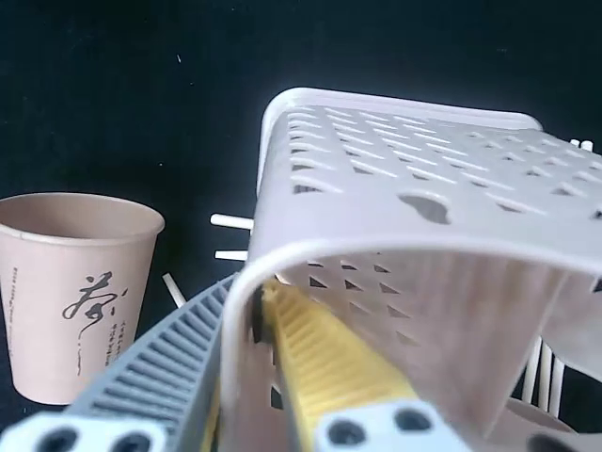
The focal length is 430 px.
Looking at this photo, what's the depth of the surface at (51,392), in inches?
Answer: 7.9
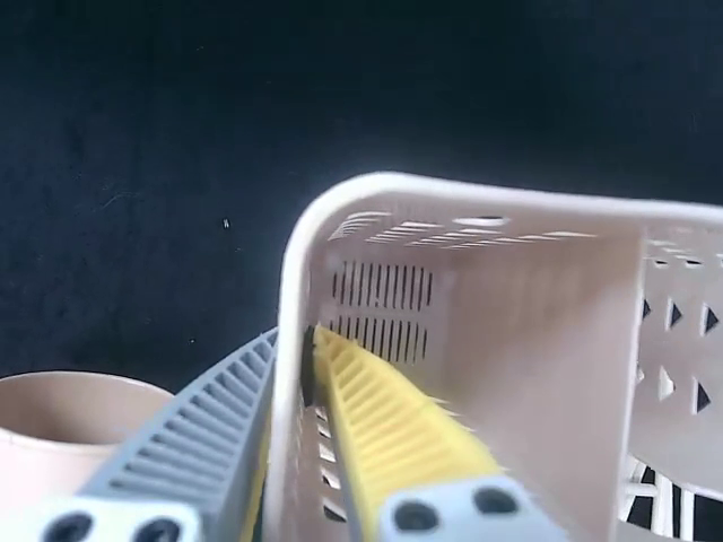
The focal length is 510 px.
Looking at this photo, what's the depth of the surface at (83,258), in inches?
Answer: 9.4
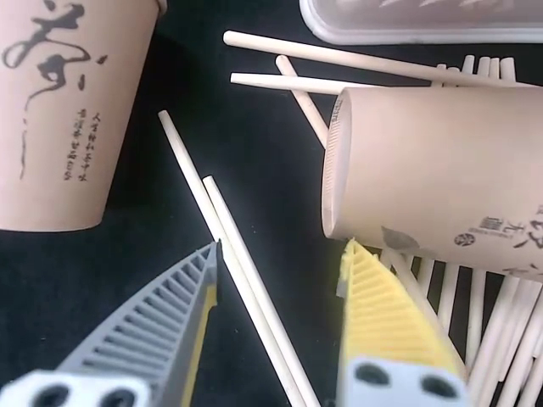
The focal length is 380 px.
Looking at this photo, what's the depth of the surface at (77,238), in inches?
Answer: 6.9
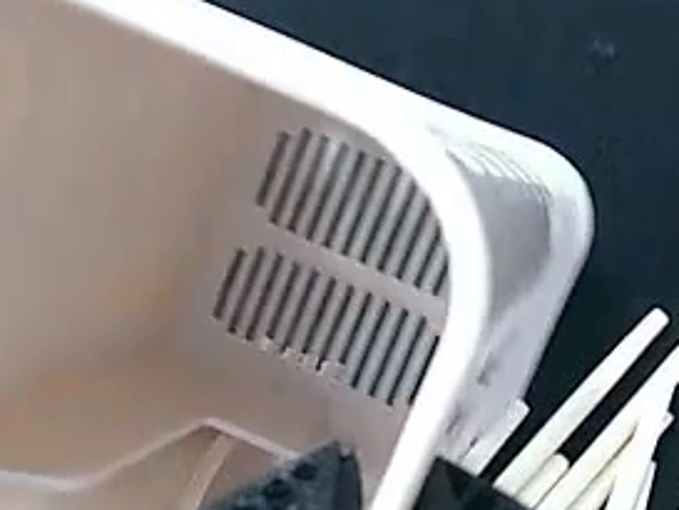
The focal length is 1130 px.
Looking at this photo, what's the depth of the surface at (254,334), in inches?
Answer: 10.1
